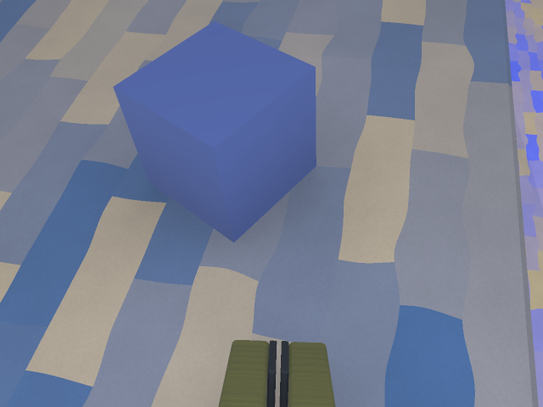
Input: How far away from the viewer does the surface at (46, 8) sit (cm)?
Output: 25.4
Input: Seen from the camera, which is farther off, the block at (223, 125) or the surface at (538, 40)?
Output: surface at (538, 40)
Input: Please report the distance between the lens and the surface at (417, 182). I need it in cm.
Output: 16.9
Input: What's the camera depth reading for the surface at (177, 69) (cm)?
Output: 14.9
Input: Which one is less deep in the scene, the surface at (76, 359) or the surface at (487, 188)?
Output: surface at (76, 359)
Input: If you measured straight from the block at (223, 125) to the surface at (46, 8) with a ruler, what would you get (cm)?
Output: 17.1
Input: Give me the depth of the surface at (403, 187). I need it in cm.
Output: 16.8
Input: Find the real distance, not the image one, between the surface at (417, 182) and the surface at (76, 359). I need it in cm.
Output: 11.2
